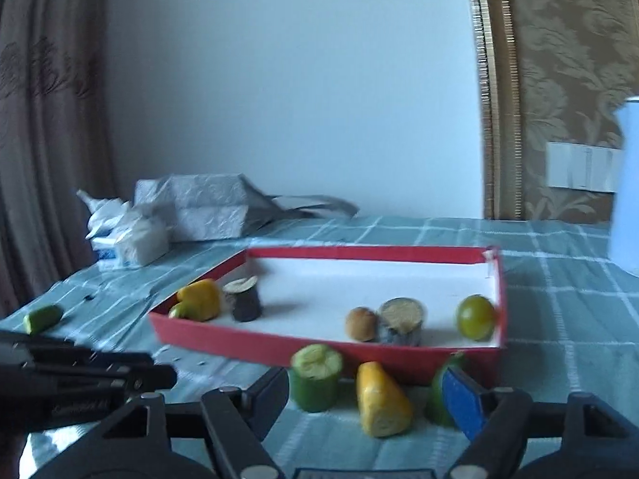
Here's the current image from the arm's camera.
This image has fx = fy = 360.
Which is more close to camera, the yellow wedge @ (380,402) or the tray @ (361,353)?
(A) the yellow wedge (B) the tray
A
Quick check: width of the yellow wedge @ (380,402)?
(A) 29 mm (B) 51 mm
A
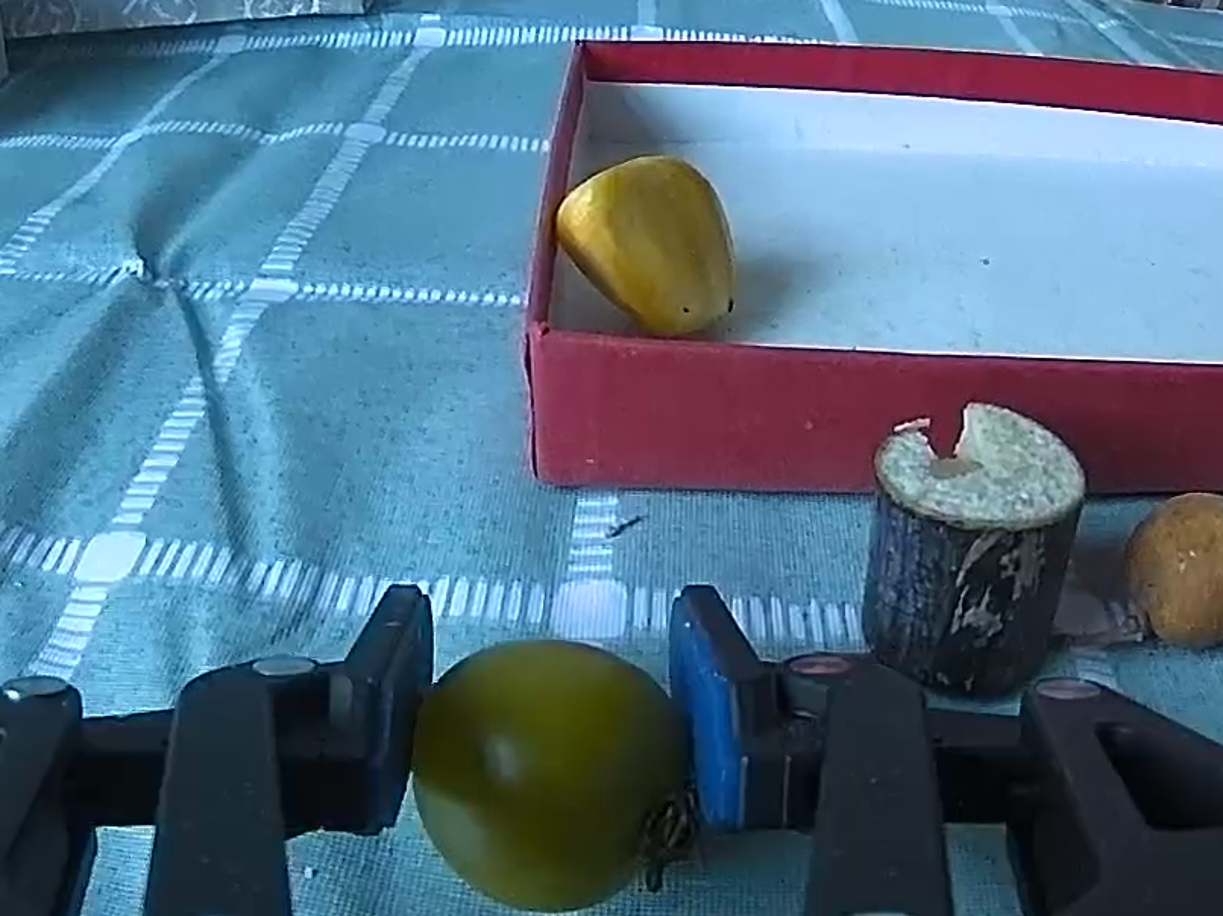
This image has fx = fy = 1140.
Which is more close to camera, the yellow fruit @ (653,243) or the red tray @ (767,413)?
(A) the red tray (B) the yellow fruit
A
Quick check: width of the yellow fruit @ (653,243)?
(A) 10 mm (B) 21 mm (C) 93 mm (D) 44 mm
D
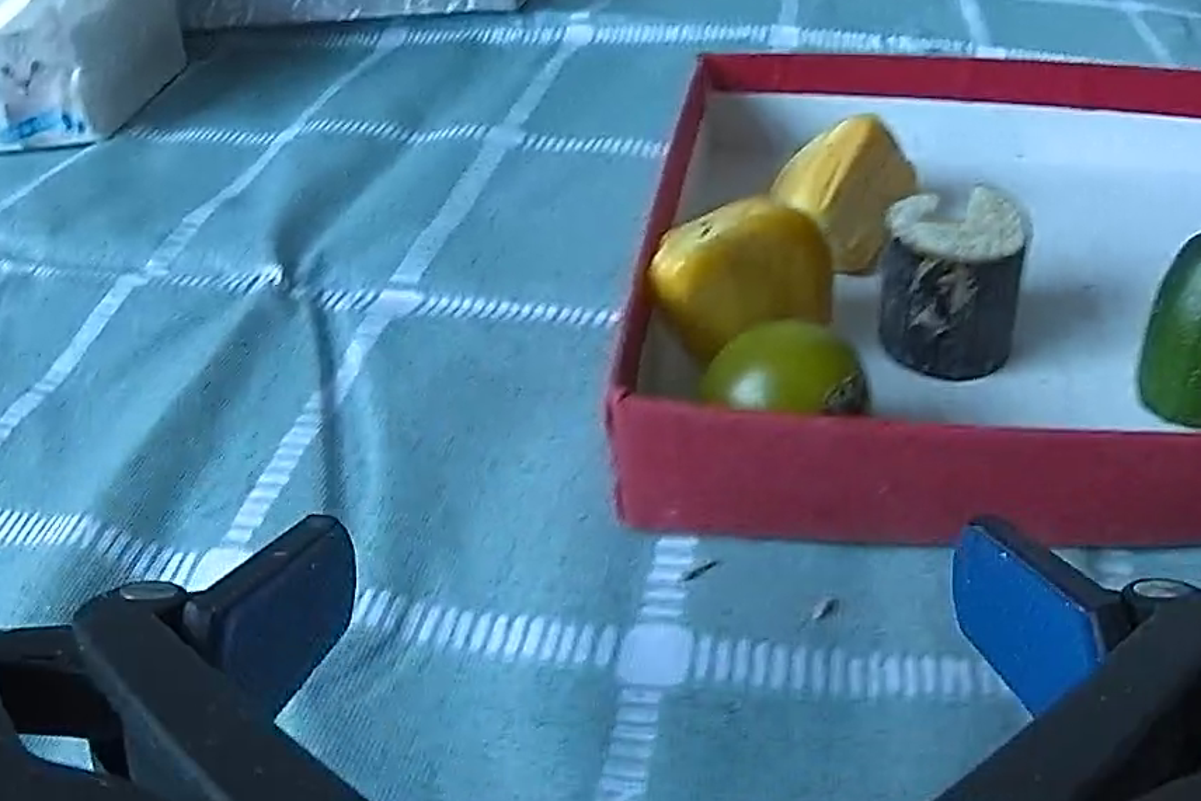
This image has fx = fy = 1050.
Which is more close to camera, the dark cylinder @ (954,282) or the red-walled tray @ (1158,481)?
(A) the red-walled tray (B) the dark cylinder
A
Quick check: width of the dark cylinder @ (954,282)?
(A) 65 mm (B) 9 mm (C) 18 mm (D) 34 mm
D
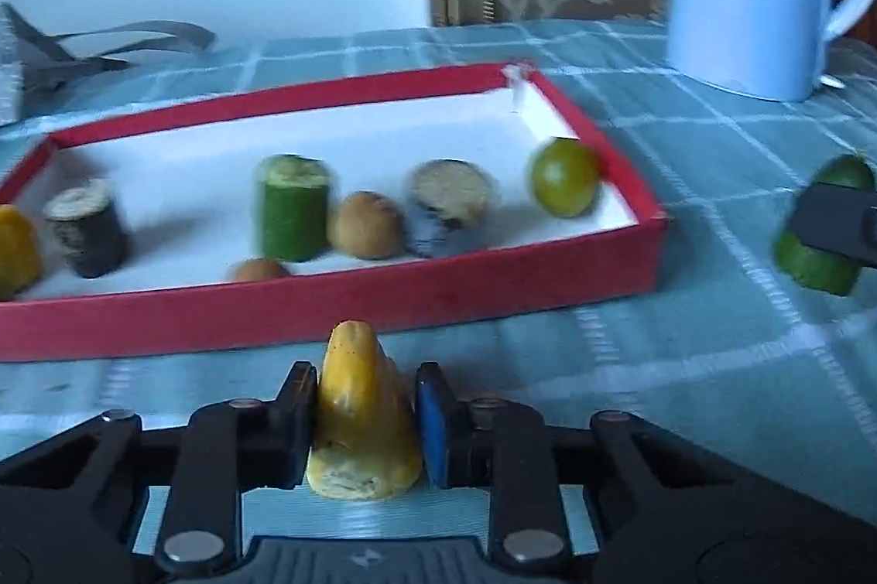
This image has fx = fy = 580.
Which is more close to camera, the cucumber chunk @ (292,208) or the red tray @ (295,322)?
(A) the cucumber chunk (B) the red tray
B
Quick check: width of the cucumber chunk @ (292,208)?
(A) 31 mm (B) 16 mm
A
